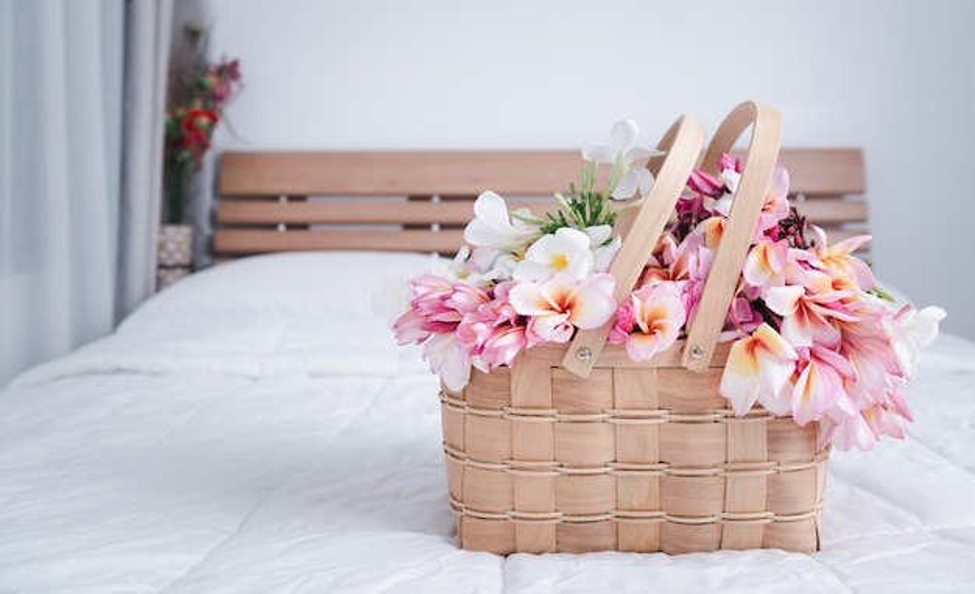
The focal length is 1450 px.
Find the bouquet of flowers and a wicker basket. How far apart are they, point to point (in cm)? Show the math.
Bouquet of flowers: at (767, 321), depth ≈ 114.3 cm
Wicker basket: at (637, 418), depth ≈ 113.6 cm
Difference in the image plane ≈ 12.7 cm
Depth difference = 114.3 - 113.6 = 0.7 cm
Total distance = √(difference in the image plane² + depth difference²) = √(12.7² + 0.7²) = 12.7 cm
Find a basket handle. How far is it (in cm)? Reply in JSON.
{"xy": [735, 223], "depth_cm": 112.5}
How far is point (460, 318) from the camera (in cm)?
114.6
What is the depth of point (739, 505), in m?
1.144
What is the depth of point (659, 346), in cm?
110.9
